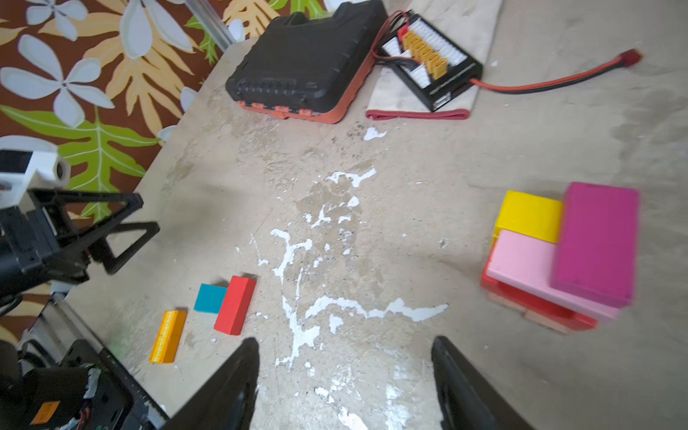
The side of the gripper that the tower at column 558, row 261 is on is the right.
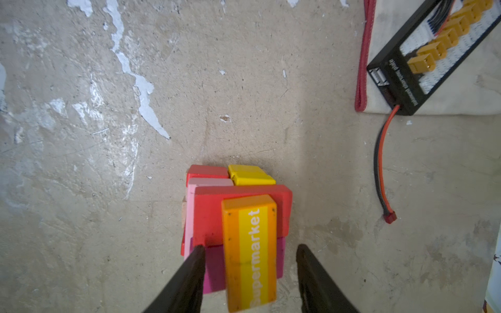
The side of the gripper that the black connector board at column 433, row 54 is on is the right.
